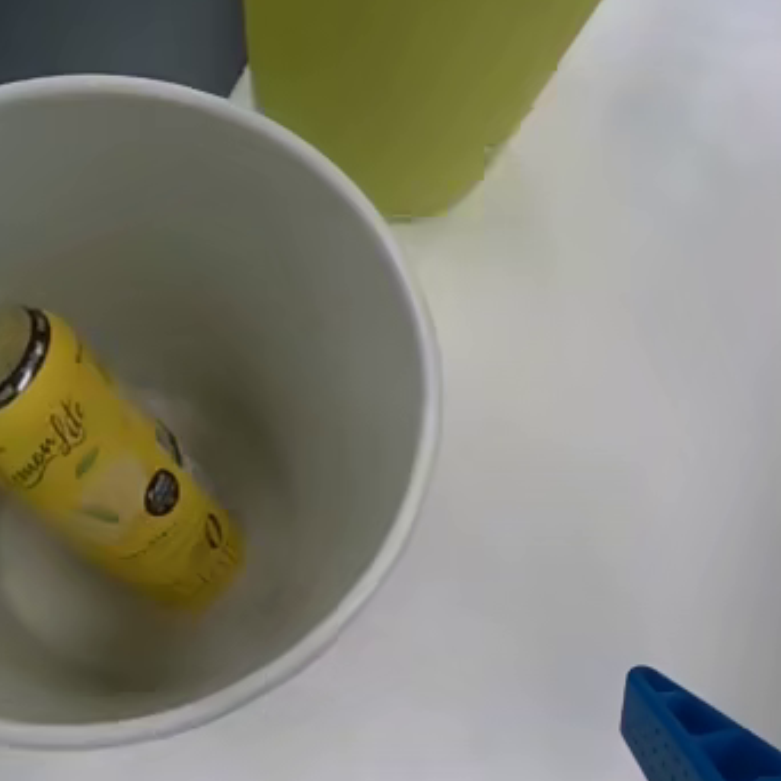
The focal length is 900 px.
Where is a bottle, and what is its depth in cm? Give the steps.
Location: (67, 457)
Opposite edges: (3, 486), (111, 378)
Span in the image = sqrt((111 - 3)**2 + (486 - 378)**2) = 153 px
True span ~ 5.7 cm
Depth = focal length * true span / span in the image = 900 * 5.7 / 153 = 33.5 cm
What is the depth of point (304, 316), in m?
0.352
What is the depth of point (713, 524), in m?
0.507
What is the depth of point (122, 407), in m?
0.347
